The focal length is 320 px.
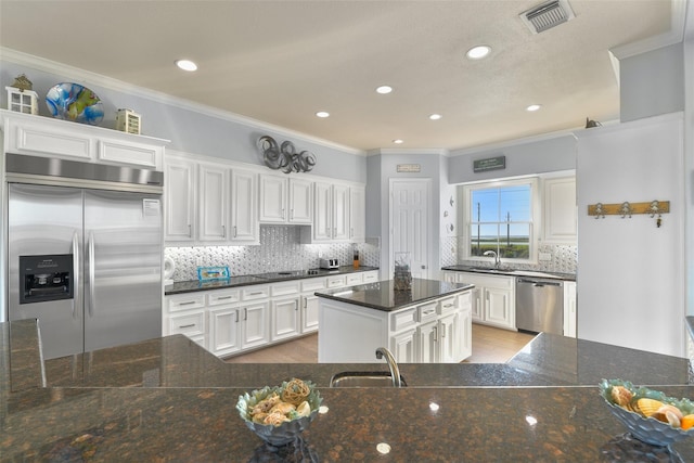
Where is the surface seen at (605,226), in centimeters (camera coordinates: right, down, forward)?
(191, -4, 238)

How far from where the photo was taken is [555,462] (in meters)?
0.59

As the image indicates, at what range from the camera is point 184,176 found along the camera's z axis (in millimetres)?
3549

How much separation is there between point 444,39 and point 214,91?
2.28 metres

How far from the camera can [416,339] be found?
9.02 feet

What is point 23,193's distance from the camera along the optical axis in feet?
7.59

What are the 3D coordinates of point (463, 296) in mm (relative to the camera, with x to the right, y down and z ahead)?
(1233, 688, 3410)

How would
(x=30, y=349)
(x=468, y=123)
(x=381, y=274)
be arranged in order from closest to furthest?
(x=30, y=349) → (x=468, y=123) → (x=381, y=274)

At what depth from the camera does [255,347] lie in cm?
388

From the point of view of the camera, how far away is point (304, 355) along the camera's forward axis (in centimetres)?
387

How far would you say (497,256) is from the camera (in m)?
5.57

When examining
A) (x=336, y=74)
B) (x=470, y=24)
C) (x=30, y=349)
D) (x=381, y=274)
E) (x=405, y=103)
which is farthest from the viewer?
(x=381, y=274)

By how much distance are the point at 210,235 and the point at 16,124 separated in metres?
1.82

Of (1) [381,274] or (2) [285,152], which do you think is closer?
(2) [285,152]

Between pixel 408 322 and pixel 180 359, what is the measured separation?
1759 millimetres

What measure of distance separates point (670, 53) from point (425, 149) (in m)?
3.35

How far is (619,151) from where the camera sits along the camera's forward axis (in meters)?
2.33

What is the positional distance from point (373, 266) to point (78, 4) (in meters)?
4.65

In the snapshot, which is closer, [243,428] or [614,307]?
[243,428]

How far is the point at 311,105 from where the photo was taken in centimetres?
364

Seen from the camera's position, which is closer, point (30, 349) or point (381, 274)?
point (30, 349)

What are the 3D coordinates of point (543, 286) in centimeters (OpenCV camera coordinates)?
(274, 77, 448)

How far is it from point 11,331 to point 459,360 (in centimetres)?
340
